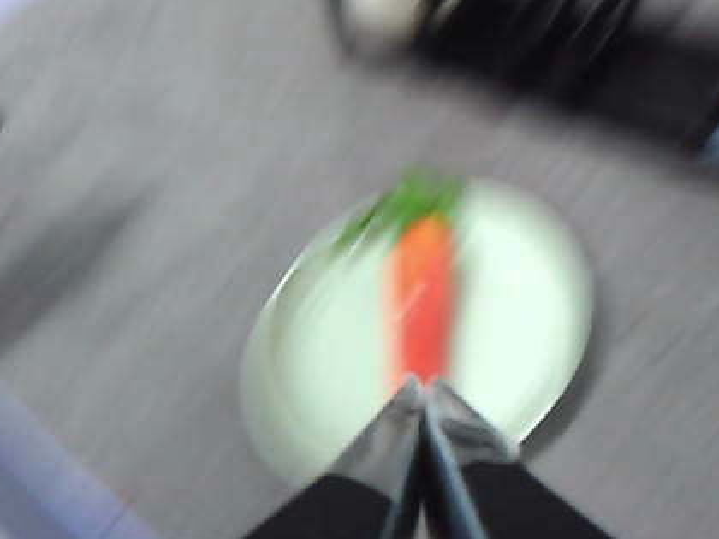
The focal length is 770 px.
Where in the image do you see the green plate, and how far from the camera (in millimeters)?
[522,307], 473 millimeters

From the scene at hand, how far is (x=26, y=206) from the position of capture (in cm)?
65.8

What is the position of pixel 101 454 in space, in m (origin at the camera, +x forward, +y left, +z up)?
(0.493, 0.157, -0.113)

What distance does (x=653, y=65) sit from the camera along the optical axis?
0.56 m

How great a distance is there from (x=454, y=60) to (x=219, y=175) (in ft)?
0.68

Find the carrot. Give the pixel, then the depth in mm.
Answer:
[421,296], 463 mm

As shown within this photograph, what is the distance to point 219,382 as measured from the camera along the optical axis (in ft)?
1.65

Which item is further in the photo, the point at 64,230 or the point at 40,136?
the point at 40,136

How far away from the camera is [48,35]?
0.81 metres

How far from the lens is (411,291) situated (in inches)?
18.32

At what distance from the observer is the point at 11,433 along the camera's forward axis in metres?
0.52

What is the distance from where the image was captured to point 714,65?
1.777 feet

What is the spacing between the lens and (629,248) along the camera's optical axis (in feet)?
1.58

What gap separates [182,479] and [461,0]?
0.42m

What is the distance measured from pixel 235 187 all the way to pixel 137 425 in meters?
0.20

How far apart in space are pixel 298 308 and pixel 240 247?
0.260 feet

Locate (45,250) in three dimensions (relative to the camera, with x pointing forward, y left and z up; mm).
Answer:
(620, 240, 15)

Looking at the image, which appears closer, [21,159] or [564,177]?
[564,177]
